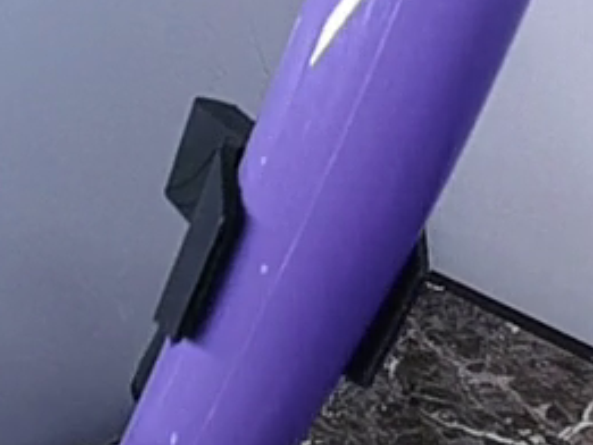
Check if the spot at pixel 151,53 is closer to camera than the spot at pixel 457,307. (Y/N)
Y
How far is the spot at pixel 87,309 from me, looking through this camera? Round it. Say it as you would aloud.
seventy-one centimetres
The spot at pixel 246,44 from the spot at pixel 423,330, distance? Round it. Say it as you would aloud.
thirty-three centimetres
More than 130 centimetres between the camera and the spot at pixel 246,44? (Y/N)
N
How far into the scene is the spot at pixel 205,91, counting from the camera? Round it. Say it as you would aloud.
seventy-one centimetres
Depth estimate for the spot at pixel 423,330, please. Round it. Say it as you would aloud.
seventy-six centimetres
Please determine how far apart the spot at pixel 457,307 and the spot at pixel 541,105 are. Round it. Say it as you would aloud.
twenty-four centimetres
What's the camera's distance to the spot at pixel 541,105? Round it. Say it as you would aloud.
sixty-four centimetres
